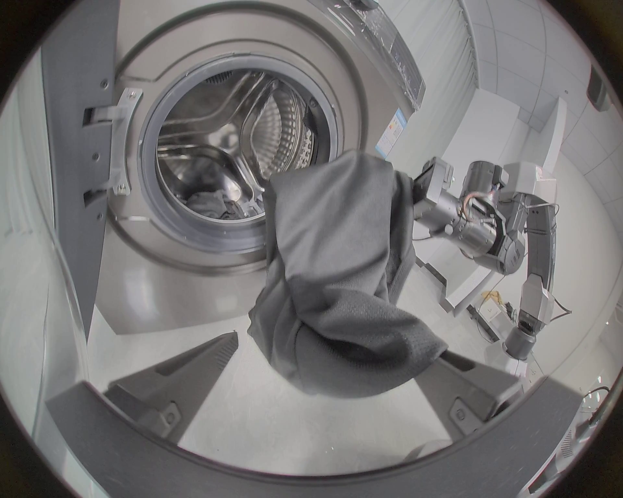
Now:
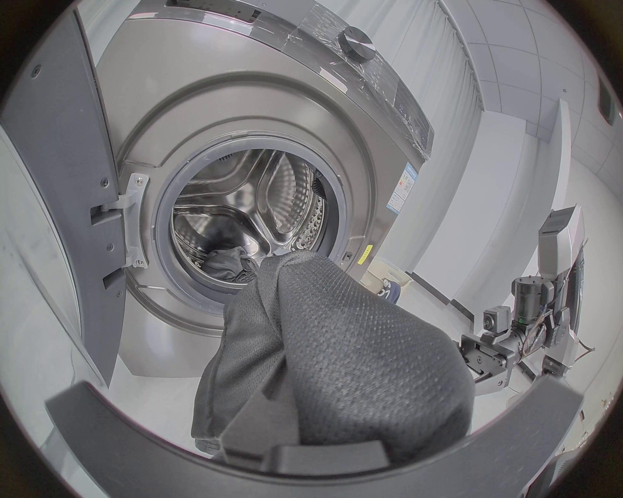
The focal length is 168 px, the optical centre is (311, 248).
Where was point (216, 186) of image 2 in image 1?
[199, 126]
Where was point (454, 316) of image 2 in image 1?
[427, 279]
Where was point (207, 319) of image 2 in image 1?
[190, 256]
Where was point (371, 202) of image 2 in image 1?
[361, 140]
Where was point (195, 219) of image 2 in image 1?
[174, 165]
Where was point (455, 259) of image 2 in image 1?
hidden
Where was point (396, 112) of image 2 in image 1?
[392, 58]
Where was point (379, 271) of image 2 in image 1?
hidden
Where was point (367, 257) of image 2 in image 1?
hidden
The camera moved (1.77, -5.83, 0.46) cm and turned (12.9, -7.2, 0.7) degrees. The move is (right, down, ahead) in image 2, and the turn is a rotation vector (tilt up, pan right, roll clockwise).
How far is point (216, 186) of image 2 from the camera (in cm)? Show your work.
In image 1: (199, 126)
Lens distortion: too large to triangulate
Estimated depth ≈ 41.4 cm
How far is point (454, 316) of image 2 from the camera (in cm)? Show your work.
In image 1: (427, 279)
Lens distortion: too large to triangulate
Estimated depth ≈ 158.0 cm
